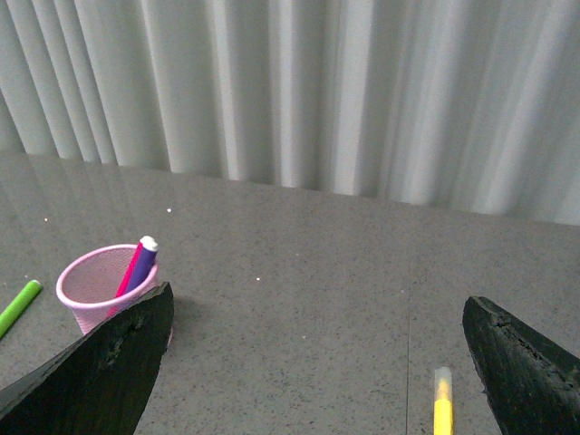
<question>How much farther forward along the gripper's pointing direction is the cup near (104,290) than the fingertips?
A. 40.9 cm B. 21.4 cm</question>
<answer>B</answer>
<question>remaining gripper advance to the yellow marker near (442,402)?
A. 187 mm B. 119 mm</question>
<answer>B</answer>
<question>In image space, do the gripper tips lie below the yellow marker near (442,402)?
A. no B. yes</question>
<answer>A</answer>
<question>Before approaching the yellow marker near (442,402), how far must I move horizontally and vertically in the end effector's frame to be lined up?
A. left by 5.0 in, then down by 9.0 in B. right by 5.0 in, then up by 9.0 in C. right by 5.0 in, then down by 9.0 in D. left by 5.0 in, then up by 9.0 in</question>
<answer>C</answer>
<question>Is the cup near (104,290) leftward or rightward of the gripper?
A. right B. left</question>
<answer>B</answer>
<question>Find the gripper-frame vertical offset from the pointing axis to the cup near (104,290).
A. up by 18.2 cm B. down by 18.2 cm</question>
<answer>B</answer>
